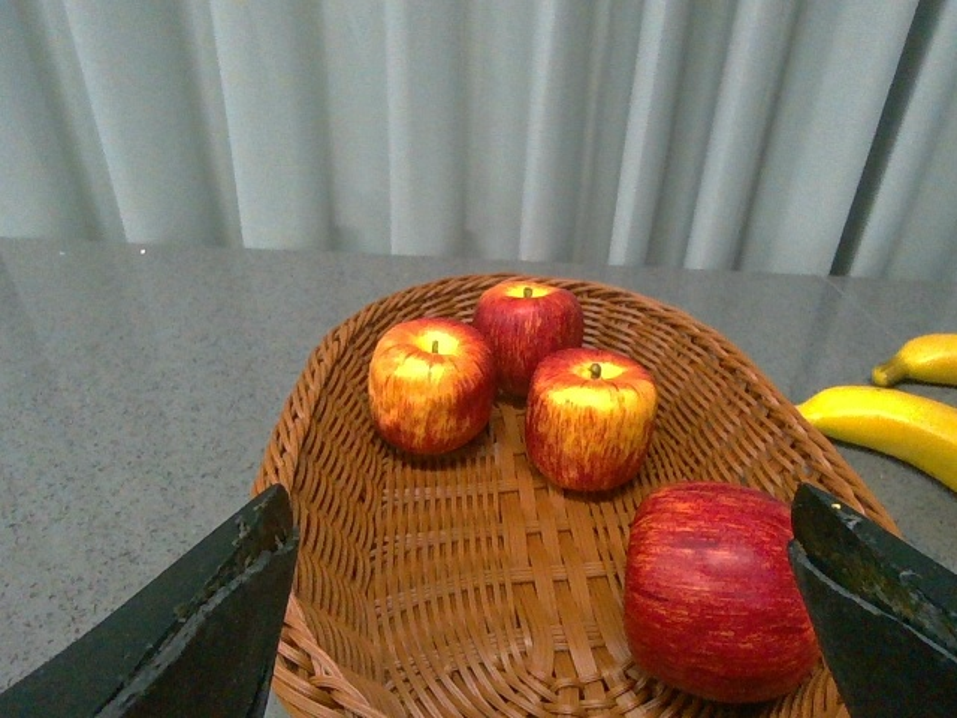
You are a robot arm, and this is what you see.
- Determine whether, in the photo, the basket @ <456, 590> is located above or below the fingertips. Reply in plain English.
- The basket @ <456, 590> appears below the fingertips in the photo.
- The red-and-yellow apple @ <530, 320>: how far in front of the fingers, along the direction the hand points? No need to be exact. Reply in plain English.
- Along the gripper's pointing direction, the red-and-yellow apple @ <530, 320> lies ahead of the fingertips by 229mm.
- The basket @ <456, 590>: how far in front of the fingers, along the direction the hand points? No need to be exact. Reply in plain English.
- Along the gripper's pointing direction, the basket lies ahead of the fingertips by 94mm.
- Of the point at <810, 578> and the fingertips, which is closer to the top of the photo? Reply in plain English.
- The fingertips are nearer the top of the photo than the point at <810, 578>.
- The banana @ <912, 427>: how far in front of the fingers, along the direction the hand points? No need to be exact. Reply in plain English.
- Along the gripper's pointing direction, the banana @ <912, 427> lies ahead of the fingertips by 205mm.
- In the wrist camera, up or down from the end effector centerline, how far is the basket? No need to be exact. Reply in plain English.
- In the wrist camera image, the vertical offset of the basket from the gripper's pointing line is 138mm down.
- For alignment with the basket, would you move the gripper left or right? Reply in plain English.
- In this image, the basket sits on the gripper's left.
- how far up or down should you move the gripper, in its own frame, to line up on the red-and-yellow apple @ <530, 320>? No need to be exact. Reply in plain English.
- The up/down move of the end effector in its own frame that lines it up with the red-and-yellow apple @ <530, 320> is 76mm down.
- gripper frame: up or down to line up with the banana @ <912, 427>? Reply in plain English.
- For pointing at the banana @ <912, 427>, the required vertical shift in the gripper's own frame is down.
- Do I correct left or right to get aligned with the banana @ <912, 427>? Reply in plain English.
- Measured against the claw, the banana @ <912, 427> lies right.
